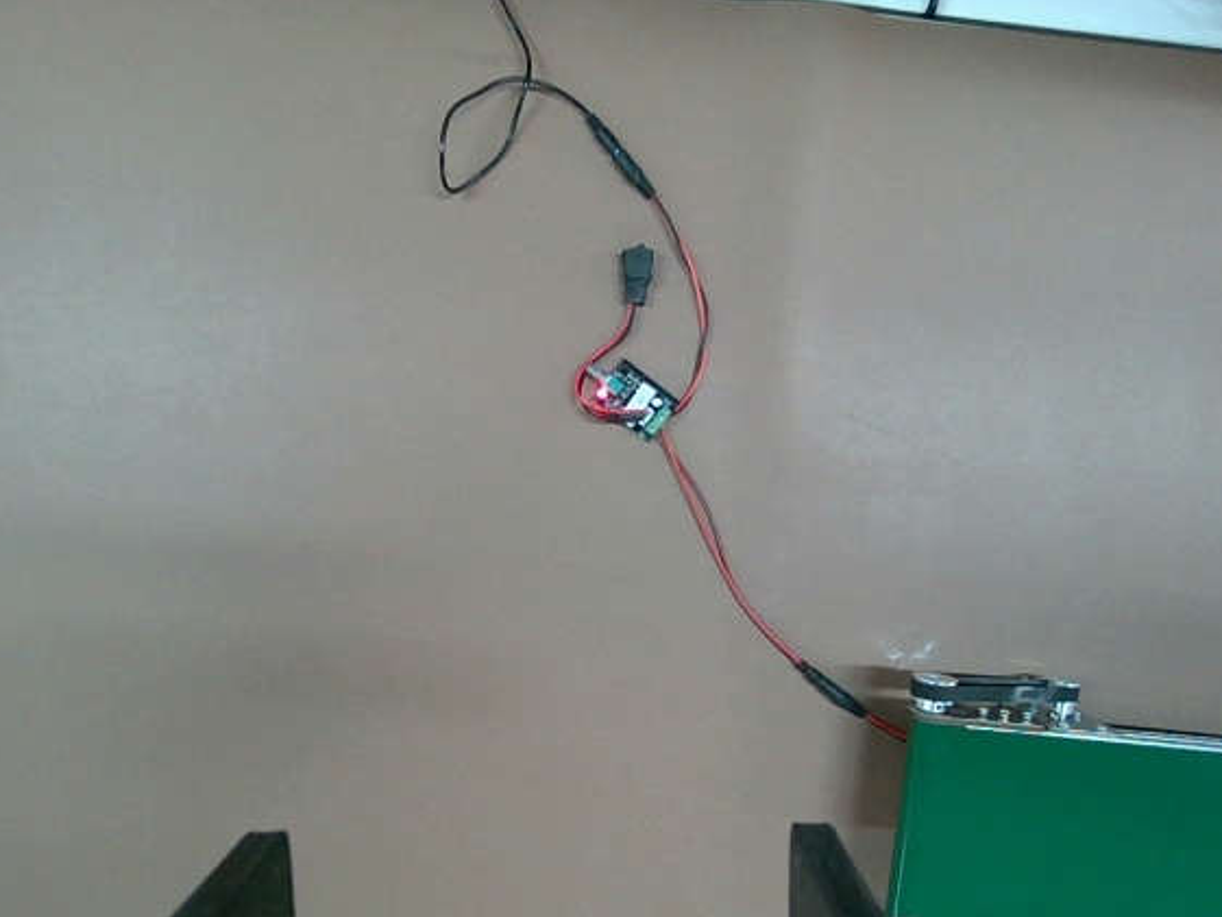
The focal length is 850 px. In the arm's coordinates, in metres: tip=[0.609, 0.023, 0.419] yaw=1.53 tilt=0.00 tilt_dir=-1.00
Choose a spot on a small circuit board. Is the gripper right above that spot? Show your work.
Small circuit board: at (628, 388)
Where the gripper would land: (587, 561)
Offset right in the image ≈ 0.030 m
Offset up in the image ≈ 0.118 m
Image right, in the arm's axes = (cos(yaw), sin(yaw)) = (cos(1.53), sin(1.53)) = (0.041, 0.999)
Image up, in the arm's axes = (-sin(yaw), cos(yaw)) = (-0.999, 0.041)
Move = offset right · image right + offset up · image up = 0.030 · (0.041, 0.999) + 0.118 · (-0.999, 0.041) = (-0.117, 0.035) m
New position = tip + move = (0.609, 0.023) + (-0.117, 0.035) = (0.492, 0.058) m
Length of the move = √((-0.117)² + 0.035²) = 0.122 m
Lined up (within 0.02 m)? 0.122 ≥ 0.02, so no
